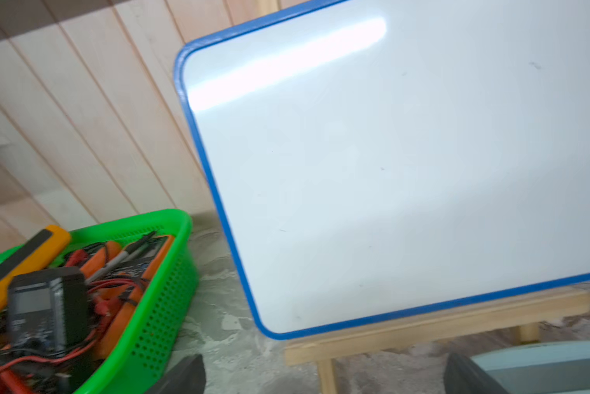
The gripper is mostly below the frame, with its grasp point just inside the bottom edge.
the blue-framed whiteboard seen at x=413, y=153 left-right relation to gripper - right
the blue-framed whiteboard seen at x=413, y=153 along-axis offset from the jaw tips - 11.7 cm
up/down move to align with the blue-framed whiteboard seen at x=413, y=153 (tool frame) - up 4.7 cm
